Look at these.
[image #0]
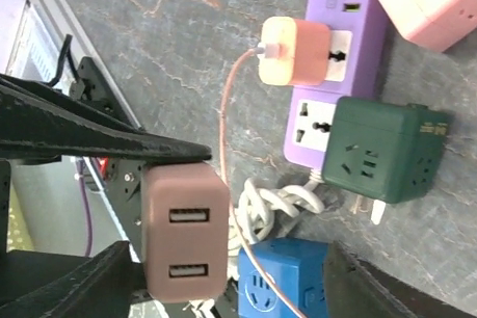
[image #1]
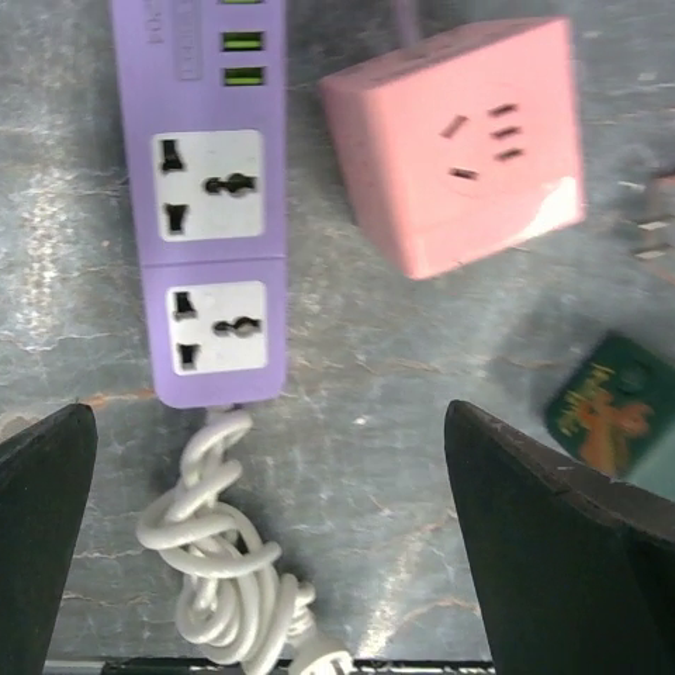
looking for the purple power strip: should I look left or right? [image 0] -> right
